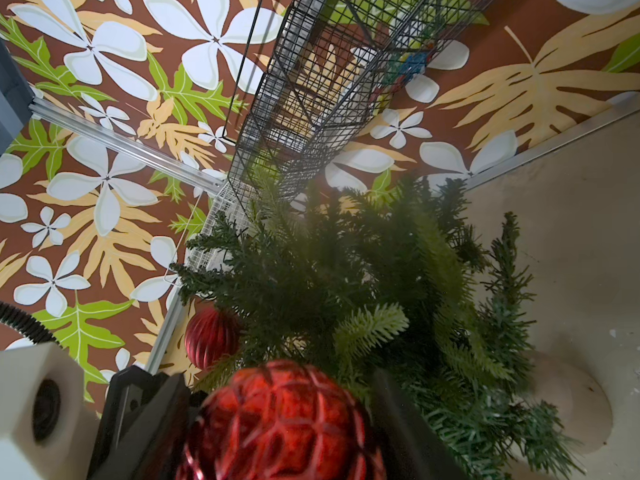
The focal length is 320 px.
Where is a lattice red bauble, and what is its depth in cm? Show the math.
Pixel: (279, 432)
Opposite edges: (190, 427), (369, 427)
Size in the image = 369 - 190 = 179 px
Real size ≈ 4.4 cm
Distance from the camera = focal length × real size / size in the image = 320 × 4.4 / 179 = 7.9 cm
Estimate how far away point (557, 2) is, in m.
0.338
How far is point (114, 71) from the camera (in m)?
0.645
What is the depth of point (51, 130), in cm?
86.0
